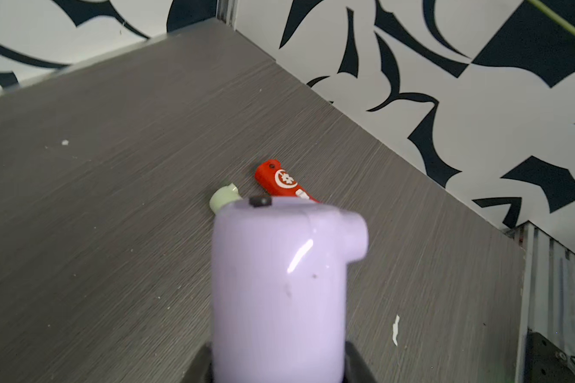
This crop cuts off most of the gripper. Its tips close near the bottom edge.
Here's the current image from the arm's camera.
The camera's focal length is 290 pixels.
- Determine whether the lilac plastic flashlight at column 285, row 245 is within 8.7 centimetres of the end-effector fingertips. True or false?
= True.
